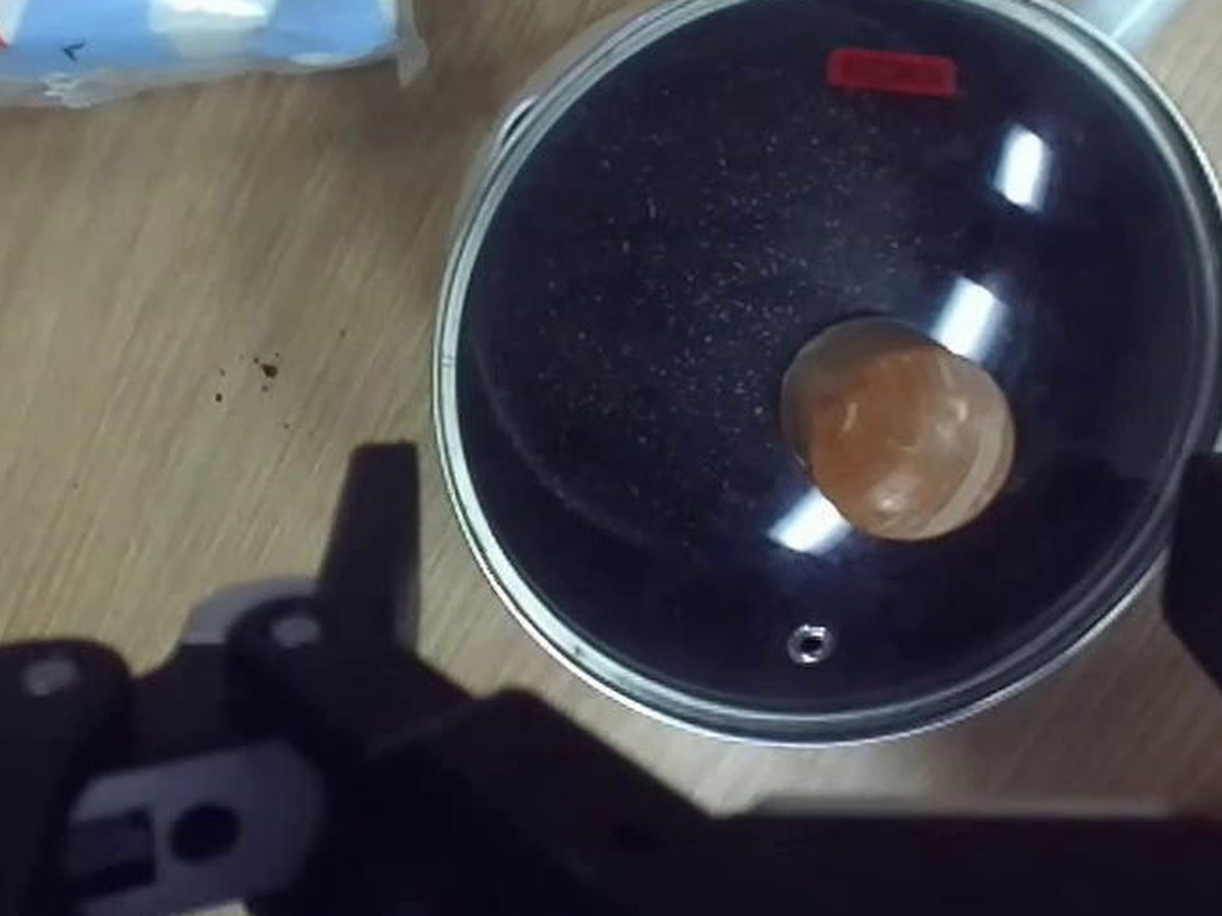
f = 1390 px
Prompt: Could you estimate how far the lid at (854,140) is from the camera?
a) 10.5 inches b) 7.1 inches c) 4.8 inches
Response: a

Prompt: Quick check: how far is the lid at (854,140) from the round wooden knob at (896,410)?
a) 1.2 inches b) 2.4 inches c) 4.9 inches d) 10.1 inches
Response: b

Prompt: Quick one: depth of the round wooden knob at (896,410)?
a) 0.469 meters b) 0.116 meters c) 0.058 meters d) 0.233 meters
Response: d

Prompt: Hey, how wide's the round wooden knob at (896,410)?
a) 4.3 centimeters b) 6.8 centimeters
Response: a

